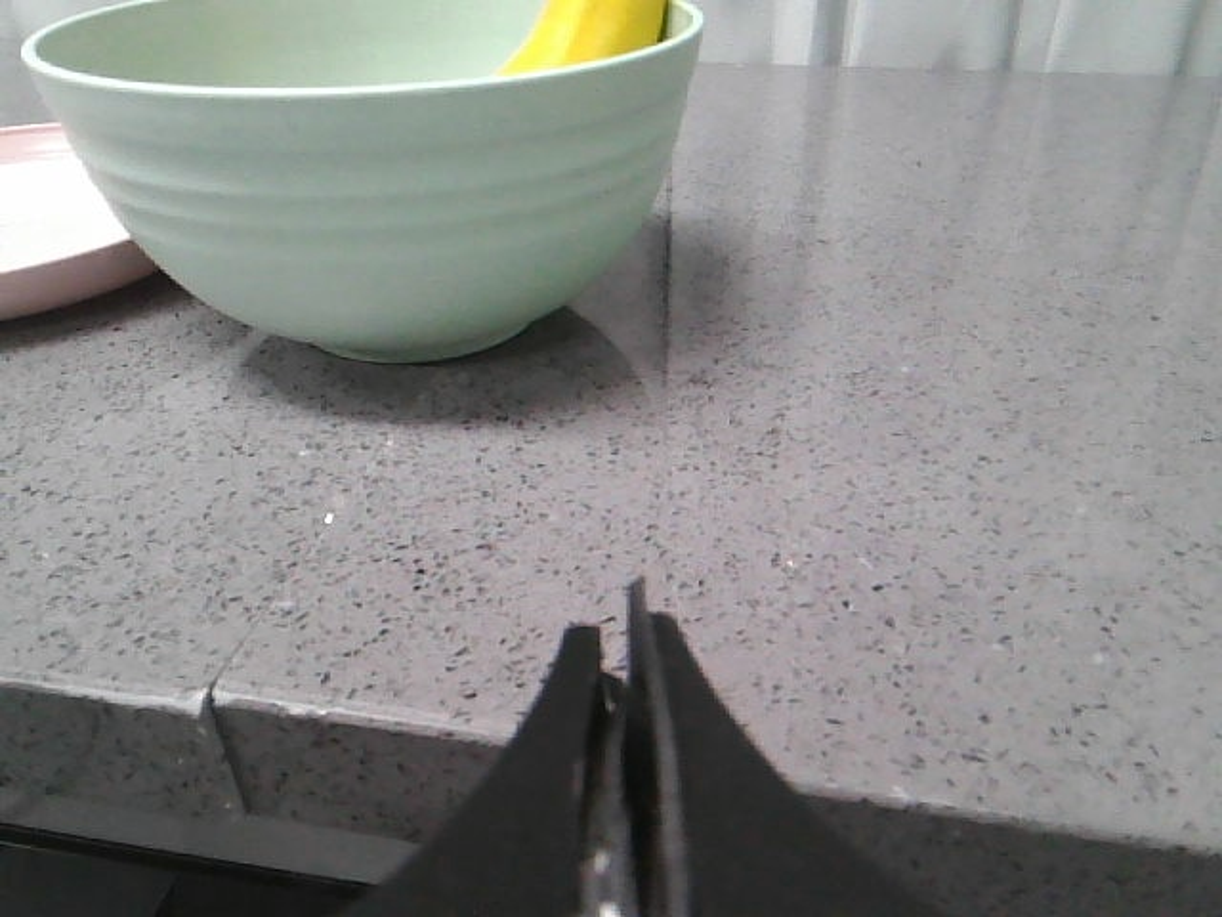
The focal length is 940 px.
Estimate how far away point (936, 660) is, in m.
0.197
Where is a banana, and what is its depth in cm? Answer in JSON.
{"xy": [569, 33], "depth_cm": 30.7}
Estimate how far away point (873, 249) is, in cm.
38.9
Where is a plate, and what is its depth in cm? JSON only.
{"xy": [52, 239], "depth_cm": 39.1}
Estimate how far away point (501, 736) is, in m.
0.181
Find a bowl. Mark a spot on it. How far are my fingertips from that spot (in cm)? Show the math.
Where the fingertips would meet: at (629, 694), depth ≈ 11.7 cm
Bowl: at (325, 163), depth ≈ 22.4 cm
Forward = object depth - fingertip depth = 22.4 - 11.7 = 10.7 cm
Right of the fingertips ≈ -6.9 cm
Down from the fingertips ≈ -9.7 cm
Distance = √(forward² + right² + down²) = √(10.7² + (-6.9)² + (-9.7)²) = 16.0 cm
